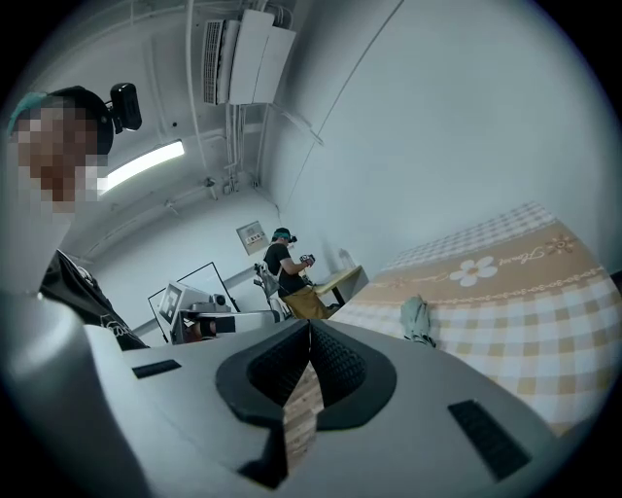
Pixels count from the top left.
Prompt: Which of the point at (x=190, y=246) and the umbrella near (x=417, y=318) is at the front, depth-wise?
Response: umbrella near (x=417, y=318)

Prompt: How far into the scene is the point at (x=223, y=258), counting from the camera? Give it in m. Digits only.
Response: 2.4

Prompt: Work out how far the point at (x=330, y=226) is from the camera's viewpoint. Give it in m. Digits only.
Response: 1.8

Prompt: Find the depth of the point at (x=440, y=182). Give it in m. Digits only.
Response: 0.7

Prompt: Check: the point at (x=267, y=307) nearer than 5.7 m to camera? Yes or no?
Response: Yes

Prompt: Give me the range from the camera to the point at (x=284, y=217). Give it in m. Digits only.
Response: 2.8

